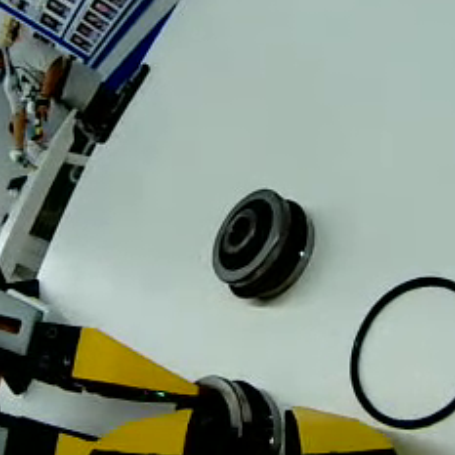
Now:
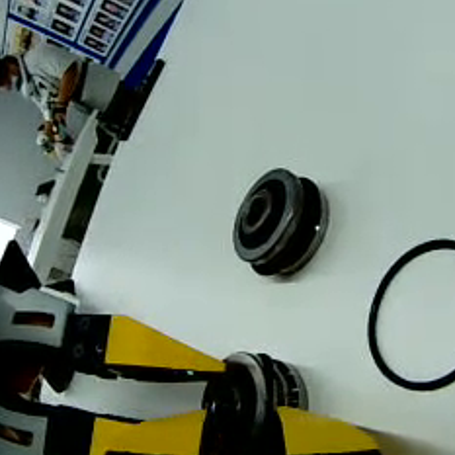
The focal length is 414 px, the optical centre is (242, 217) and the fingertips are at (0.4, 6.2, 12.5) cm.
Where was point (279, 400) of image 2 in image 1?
[255, 425]
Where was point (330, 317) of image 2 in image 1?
[311, 346]
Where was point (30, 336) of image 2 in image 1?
out of view
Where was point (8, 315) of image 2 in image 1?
out of view
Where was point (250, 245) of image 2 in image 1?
[231, 265]
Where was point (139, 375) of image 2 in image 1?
[106, 392]
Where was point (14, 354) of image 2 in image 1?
out of view
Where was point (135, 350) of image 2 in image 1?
[104, 365]
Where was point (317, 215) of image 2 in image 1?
[302, 241]
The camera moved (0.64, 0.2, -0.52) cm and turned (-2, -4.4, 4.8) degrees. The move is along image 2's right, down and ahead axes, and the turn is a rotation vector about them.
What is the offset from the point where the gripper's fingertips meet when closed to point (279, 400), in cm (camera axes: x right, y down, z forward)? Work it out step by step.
In image 1: (255, 425)
Lens distortion: significant, but it mostly cancels in the depth
Corrected for the turn = (255, 425) rotated by (2, 4.4, -4.8) degrees = (303, 405)
Shift in x = 303 − 279 = 24 px
Pixels from centre = 303 − 242 = 61 px
Depth = (focal length × move right − pixels from centre × move ahead) ÷ shift = (414 × 0.64 − 61 × (-0.52)) ÷ 24 = (264.96 − (-31.72)) ÷ 24 = 296.68 ÷ 24 = 12.4 cm
Right of the camera ≈ 1.2 cm
Down from the camera ≈ 5.9 cm
Offset = (right, down, depth) − fingertips = (1.2, 5.9, 12.4) − (0.4, 6.2, 12.5) = (0.8, -0.3, -0.1) cm
Between the fingers? yes
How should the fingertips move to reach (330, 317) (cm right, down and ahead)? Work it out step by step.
In image 1: (311, 346)
Lens distortion: small
Corrected for the turn = (311, 346) rotated by (2, 4.4, -4.8) degrees = (353, 325)
Shift in x = 353 − 330 = 23 px
Pixels from centre = 353 − 242 = 111 px
Depth = (focal length × move right − pixels from centre × move ahead) ÷ shift = (414 × 0.64 − 111 × (-0.52)) ÷ 23 = (264.96 − (-57.72)) ÷ 23 = 322.68 ÷ 23 = 14.0 cm
Right of the camera ≈ 3.1 cm
Down from the camera ≈ 3.5 cm
Offset = (right, down, depth) − fingertips = (3.1, 3.5, 14.0) − (0.4, 6.2, 12.5) = (2.7, -2.7, 1.5) cm
Between the fingers? no
